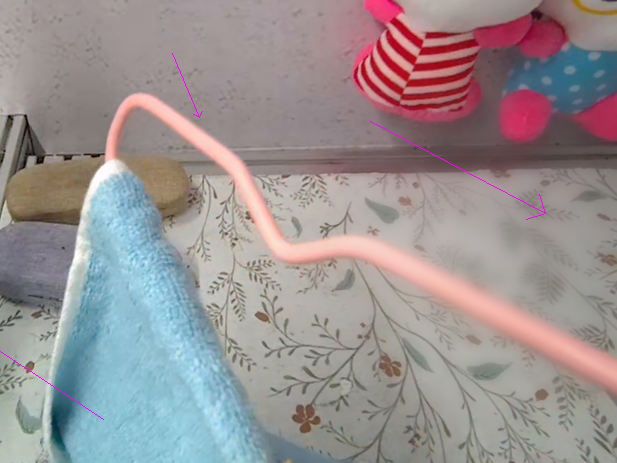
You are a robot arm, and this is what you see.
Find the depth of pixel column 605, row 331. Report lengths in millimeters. Maybe 514 mm.
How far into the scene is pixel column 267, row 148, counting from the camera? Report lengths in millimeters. Its depth is about 636 mm.
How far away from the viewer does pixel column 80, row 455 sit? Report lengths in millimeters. Estimated at 209 mm.
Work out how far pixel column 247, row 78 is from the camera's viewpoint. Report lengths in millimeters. It's roughly 603 mm from the lens.
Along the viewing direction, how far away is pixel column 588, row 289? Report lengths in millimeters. Approximately 539 mm.
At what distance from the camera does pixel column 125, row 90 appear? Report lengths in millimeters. I'd estimate 576 mm.
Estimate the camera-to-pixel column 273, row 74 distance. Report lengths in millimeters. Depth: 606 mm.
